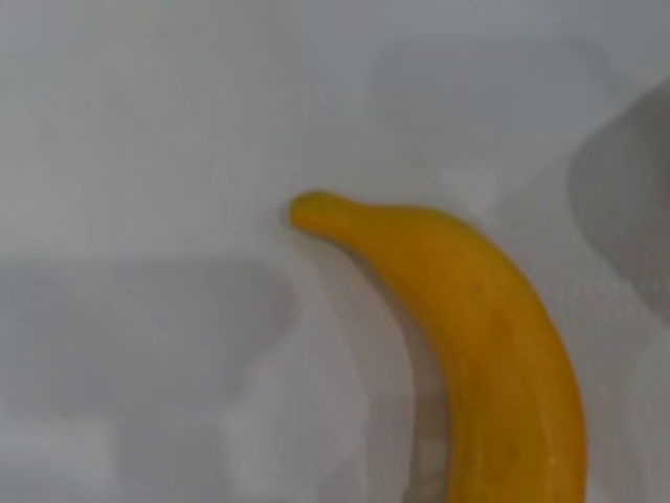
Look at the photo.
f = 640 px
Compute the depth of point x=176, y=161 in camera coordinates.
(A) 4.0 cm (B) 13.4 cm (C) 7.3 cm (D) 24.3 cm
(D) 24.3 cm

What's the distance to point x=107, y=127 from the camera position?
(A) 11.8 cm (B) 24.4 cm
(B) 24.4 cm

Please report the distance between the lens and point x=275, y=119.
(A) 24.9 cm (B) 52.4 cm (C) 5.6 cm (D) 11.9 cm
(A) 24.9 cm

Work out how far point x=227, y=206 is from point x=52, y=85.
(A) 8.2 cm (B) 4.3 cm
(A) 8.2 cm

please estimate depth for point x=217, y=149
(A) 42.0 cm (B) 71.8 cm (C) 24.5 cm (D) 14.3 cm
(C) 24.5 cm

Estimate the camera's range to point x=227, y=206.
(A) 24.1 cm (B) 45.1 cm
(A) 24.1 cm

Give the depth of point x=52, y=85 relative to the camera.
(A) 24.6 cm (B) 11.9 cm
(A) 24.6 cm

Between point x=107, y=127 and point x=176, y=161, how far is it?
(A) 6.2 cm (B) 2.9 cm
(B) 2.9 cm

